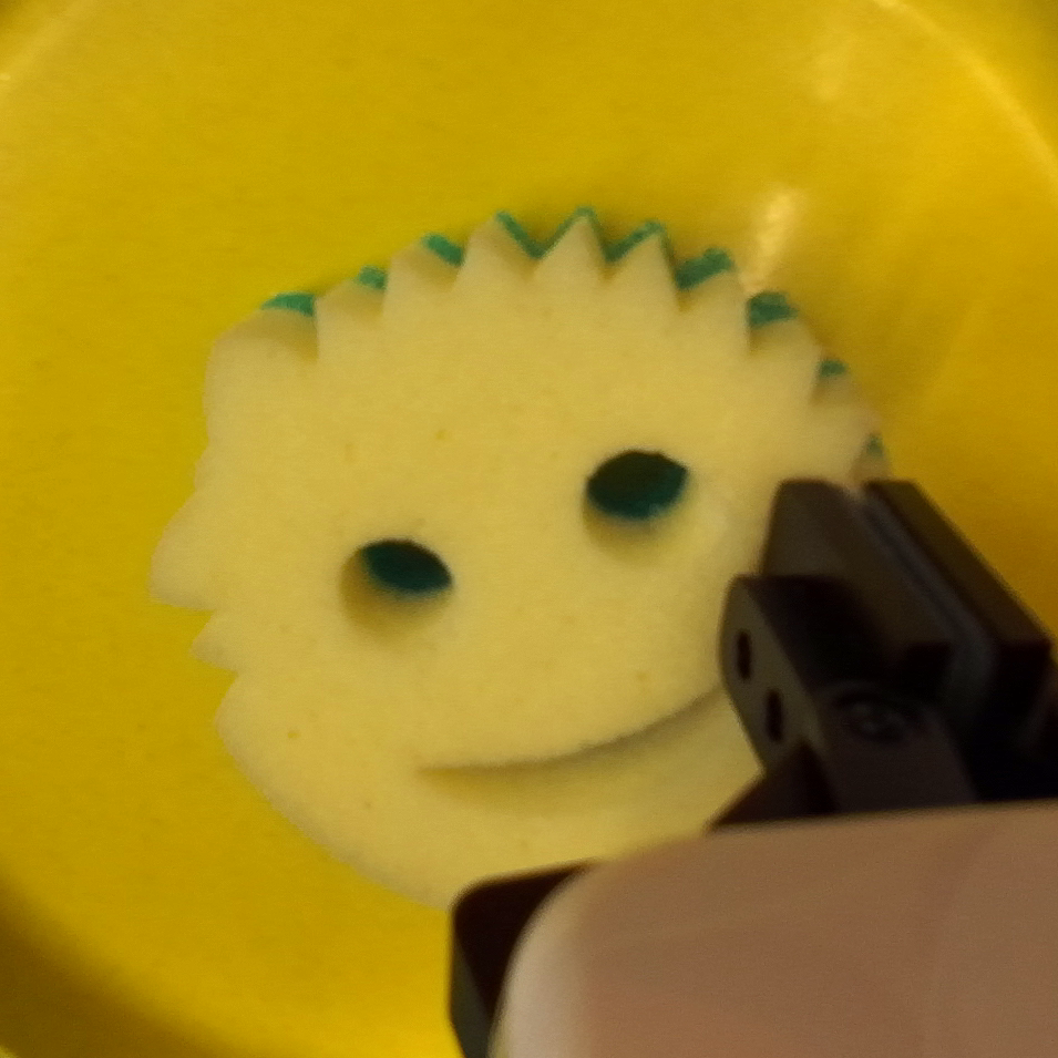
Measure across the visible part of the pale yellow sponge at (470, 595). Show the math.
Physical span ≈ 9.8 cm
Endpoints: (357, 869), (619, 236)
Span in pixels = √((619 - 357)² + (869 - 236)²) = 685 px
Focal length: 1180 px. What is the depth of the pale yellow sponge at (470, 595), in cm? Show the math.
Distance = focal length × physical span / span in pixels = 1180 × 9.8 / 685 = 16.9 cm
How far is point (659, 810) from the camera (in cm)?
17.1
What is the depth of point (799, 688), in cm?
12.4
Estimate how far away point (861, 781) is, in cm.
10.3
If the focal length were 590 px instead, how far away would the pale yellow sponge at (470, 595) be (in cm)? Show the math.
Distance = focal length × physical span / span in pixels = 590 × 9.8 / 685 = 8.4 cm
